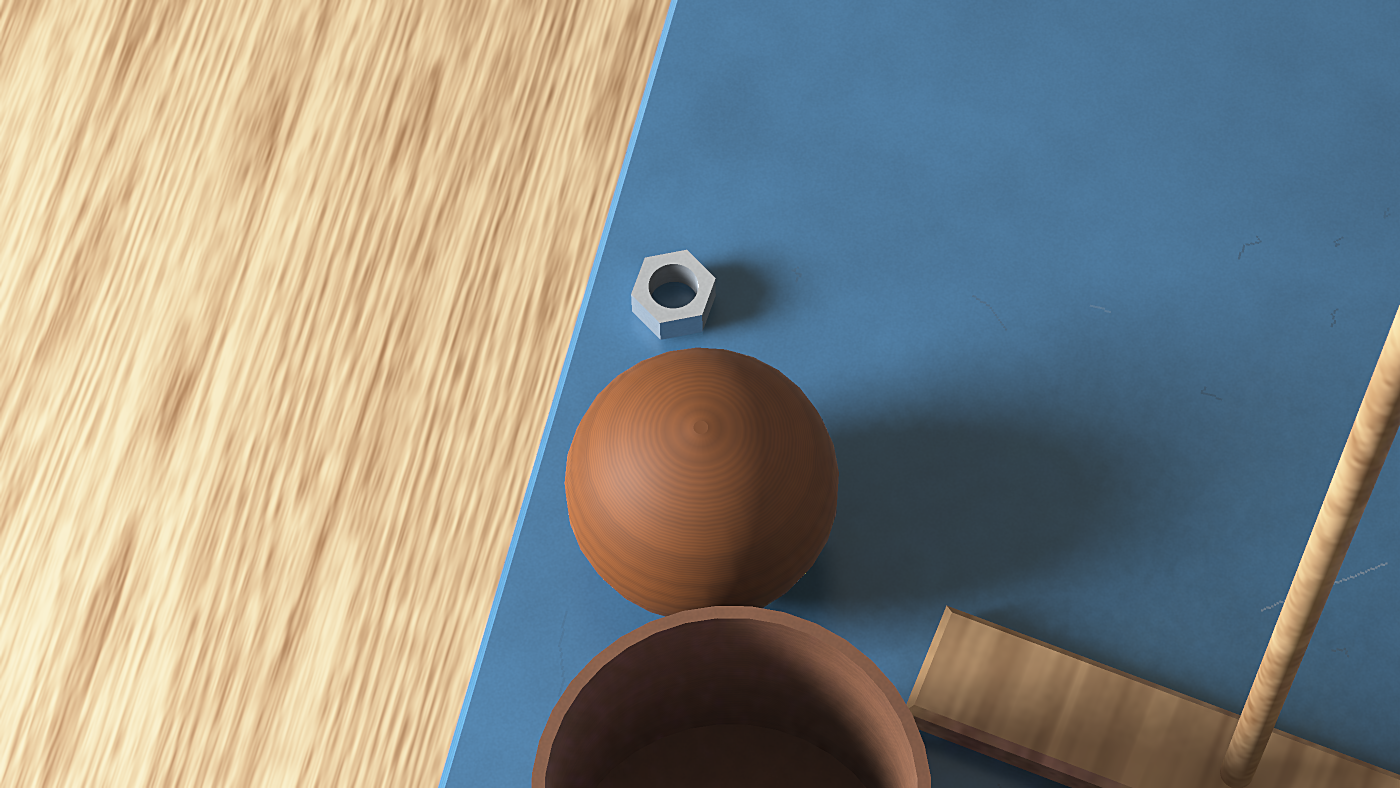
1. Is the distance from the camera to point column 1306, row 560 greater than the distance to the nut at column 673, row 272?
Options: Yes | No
No
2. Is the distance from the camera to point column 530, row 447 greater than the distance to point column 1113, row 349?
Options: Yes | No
Yes
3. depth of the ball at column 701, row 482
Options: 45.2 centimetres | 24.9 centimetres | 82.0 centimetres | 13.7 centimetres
82.0 centimetres
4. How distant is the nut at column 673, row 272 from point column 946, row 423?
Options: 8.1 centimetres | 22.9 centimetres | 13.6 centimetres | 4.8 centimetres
8.1 centimetres
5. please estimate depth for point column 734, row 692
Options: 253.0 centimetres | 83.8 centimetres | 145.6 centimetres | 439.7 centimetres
83.8 centimetres
